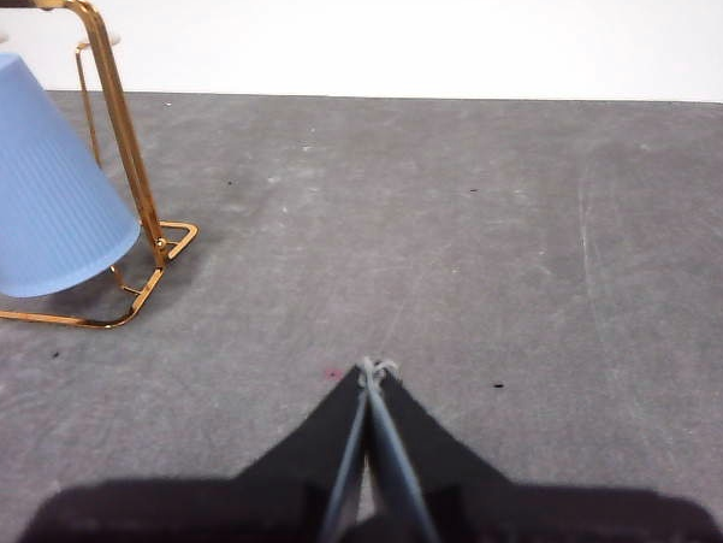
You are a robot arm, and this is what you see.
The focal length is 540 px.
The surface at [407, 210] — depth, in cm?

Around 45.3 centimetres.

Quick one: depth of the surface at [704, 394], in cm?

Around 27.9 centimetres.

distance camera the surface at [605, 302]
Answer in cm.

Around 34.4 centimetres.

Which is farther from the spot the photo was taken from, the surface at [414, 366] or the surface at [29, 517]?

The surface at [414, 366].

